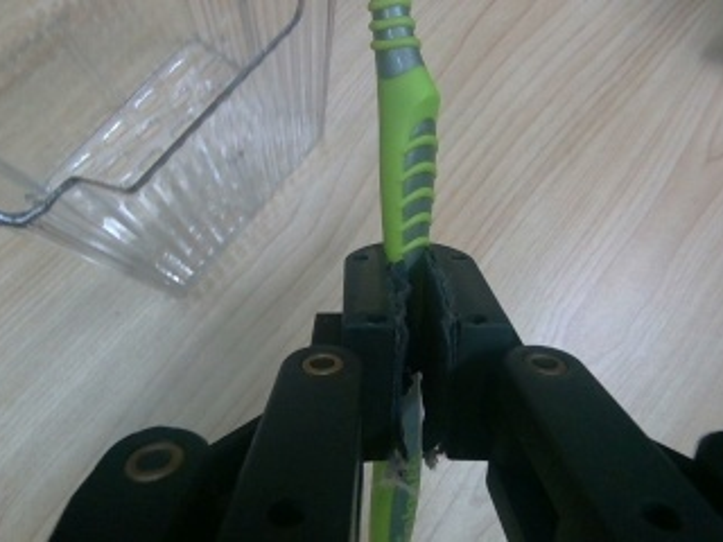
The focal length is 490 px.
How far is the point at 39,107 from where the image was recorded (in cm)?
21.4

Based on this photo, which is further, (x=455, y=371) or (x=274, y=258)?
(x=274, y=258)

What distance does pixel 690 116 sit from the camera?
0.764 feet

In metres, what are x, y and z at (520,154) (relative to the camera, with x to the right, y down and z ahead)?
(0.072, -0.053, 0.222)

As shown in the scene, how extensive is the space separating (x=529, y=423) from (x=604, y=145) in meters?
0.201

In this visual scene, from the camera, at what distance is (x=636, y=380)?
0.200 metres

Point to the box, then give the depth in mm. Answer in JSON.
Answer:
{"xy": [123, 170], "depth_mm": 208}

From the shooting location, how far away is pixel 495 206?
0.706ft

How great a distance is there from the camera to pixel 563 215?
21.6 centimetres

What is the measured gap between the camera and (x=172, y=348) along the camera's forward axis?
19.3 cm

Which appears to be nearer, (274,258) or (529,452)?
(529,452)

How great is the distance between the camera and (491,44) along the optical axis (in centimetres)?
23.6

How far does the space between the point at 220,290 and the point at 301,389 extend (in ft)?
0.460

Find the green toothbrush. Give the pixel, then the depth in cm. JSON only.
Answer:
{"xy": [407, 170], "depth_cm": 9.0}

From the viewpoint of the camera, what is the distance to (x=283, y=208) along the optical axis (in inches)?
8.24

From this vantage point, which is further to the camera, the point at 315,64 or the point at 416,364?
the point at 315,64

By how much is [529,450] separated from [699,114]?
0.241 m

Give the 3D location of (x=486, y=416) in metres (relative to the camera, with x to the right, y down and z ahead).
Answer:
(0.021, 0.024, 0.081)

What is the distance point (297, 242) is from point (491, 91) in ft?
0.381
